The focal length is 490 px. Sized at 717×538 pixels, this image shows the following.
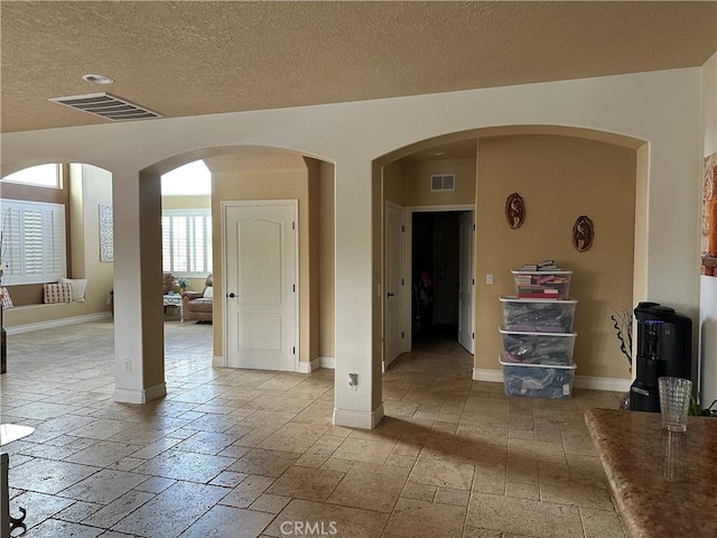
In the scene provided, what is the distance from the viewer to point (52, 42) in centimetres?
278

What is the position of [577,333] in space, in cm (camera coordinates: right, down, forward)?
(233, 68, 516)

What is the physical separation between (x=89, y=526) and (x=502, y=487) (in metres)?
2.39

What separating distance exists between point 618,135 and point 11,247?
996cm

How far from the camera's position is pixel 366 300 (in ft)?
13.2

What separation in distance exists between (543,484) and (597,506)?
0.34 m

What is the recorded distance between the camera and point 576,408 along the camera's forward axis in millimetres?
4539

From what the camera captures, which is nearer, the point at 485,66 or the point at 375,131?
the point at 485,66

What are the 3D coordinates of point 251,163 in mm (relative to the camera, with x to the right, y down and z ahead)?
(-1265, -1252, 5750)

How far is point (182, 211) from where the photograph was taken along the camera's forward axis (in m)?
11.5

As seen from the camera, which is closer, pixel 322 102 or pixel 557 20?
pixel 557 20

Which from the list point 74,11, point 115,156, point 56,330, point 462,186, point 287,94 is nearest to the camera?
point 74,11

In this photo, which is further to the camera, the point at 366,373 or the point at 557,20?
the point at 366,373

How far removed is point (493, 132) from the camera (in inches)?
149

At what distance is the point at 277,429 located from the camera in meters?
4.02

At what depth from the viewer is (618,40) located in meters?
2.77

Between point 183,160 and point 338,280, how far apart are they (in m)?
1.97

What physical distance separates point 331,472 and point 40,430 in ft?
8.38

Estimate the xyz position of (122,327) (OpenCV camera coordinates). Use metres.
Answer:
(-2.31, 0.58, 4.77)

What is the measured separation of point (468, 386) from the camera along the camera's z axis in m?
5.28

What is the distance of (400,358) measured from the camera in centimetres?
661

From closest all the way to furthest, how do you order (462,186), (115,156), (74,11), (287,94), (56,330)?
1. (74,11)
2. (287,94)
3. (115,156)
4. (462,186)
5. (56,330)

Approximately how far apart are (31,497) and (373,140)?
3343 millimetres
